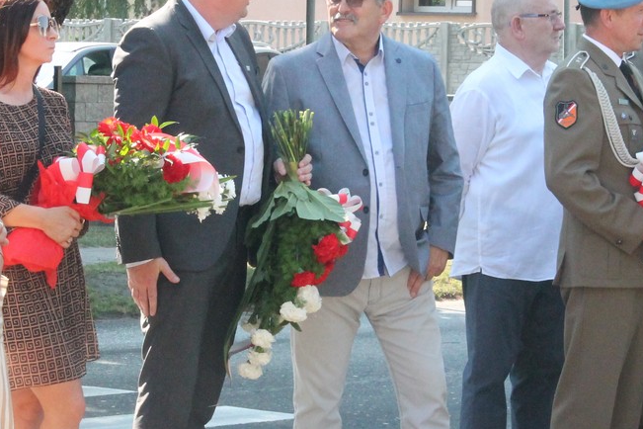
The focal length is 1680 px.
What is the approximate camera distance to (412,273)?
22.7 feet

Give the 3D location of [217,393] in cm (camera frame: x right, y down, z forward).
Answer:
(-41, 71, 664)

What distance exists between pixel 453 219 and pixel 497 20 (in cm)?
147

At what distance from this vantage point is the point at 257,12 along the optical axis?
41316 mm

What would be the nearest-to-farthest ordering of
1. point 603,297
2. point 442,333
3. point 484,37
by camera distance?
point 603,297 < point 442,333 < point 484,37

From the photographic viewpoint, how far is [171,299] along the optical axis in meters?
6.38

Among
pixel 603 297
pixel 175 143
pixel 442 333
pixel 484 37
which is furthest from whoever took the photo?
pixel 484 37

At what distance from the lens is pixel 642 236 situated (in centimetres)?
673

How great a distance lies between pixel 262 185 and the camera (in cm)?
675

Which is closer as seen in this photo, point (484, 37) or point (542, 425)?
point (542, 425)

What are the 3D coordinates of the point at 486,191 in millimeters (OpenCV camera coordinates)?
(774, -109, 7897)

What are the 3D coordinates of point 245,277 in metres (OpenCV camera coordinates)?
(-0.30, 0.25, 6.69)

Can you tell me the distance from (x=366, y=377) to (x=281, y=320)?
17.3ft

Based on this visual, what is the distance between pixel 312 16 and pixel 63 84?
7.07 metres

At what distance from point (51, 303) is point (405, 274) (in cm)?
164

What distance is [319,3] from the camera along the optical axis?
36.7m

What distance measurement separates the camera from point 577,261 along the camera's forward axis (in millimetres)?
6883

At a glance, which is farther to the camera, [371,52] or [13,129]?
[371,52]

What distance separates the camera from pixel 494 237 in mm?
7810

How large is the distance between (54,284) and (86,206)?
0.35 metres

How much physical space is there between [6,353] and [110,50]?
78.5 ft

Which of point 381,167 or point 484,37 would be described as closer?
point 381,167

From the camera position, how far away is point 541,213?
781 centimetres
